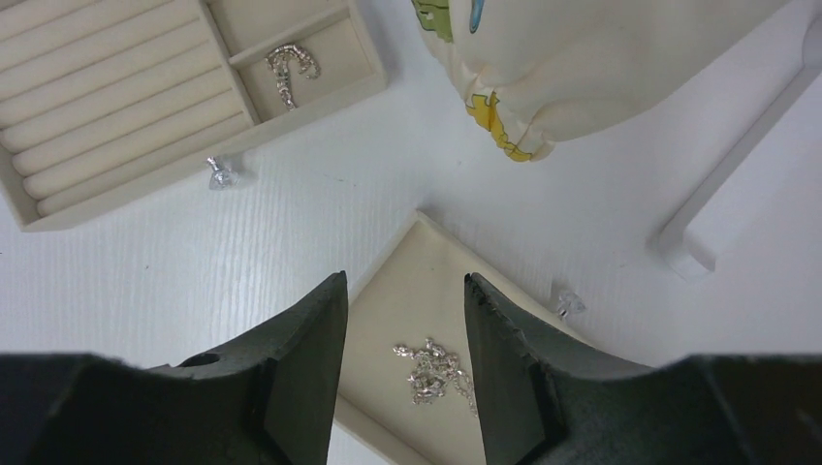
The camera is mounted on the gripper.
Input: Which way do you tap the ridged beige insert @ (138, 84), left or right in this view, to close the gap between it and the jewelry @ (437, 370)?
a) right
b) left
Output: a
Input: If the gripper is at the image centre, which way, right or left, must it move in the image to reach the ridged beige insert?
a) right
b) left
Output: b
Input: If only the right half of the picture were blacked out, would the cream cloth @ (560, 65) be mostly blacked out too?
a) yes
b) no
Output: a
